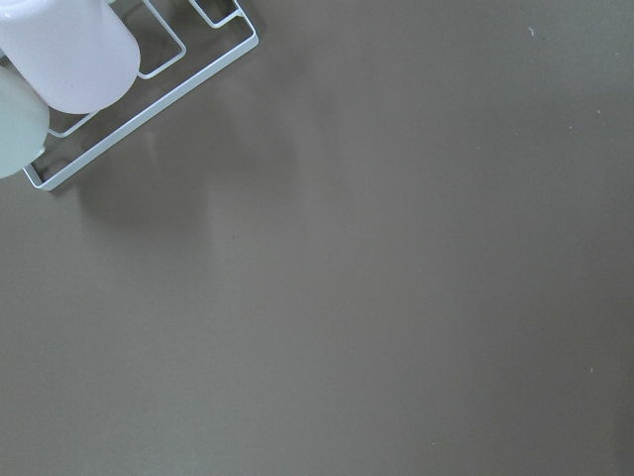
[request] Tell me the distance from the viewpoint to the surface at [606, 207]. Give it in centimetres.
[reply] About 36.1 centimetres.
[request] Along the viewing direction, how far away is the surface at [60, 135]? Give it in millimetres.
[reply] Estimated at 387 millimetres.
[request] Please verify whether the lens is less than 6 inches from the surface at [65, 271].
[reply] No.
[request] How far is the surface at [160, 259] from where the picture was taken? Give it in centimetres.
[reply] Close to 38.7 centimetres.
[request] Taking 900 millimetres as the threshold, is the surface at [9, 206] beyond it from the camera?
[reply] No.
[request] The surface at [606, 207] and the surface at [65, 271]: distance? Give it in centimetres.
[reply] 44.6 centimetres or so.
